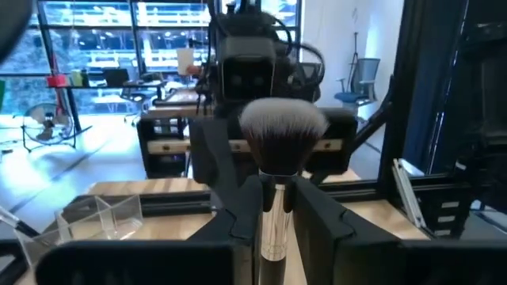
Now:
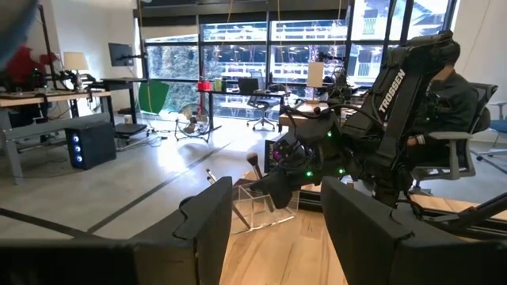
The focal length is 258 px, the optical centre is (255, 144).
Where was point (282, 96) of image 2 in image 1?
[158, 86]
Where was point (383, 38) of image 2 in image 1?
hidden
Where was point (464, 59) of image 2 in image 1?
[316, 45]
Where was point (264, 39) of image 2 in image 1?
[131, 23]
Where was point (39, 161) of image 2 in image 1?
out of view
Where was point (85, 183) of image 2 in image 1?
out of view
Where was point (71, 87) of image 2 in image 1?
out of view
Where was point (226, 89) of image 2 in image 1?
[90, 83]
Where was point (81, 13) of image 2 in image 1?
out of view
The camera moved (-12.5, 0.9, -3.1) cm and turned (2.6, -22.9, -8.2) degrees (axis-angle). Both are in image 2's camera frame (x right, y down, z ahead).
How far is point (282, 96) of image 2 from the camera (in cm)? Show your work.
Same point in image 1: (158, 86)
Lens distortion: small
Without the rotation = (158, 86) rotated by (-2.6, 22.9, 8.2) degrees = (273, 96)
Parallax in x = 273 − 282 = -9 px, too small to triangulate
Depth ≈ 381.6 cm
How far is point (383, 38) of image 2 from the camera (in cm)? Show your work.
Same point in image 1: hidden, so can't triangulate
Depth ≈ 357.9 cm
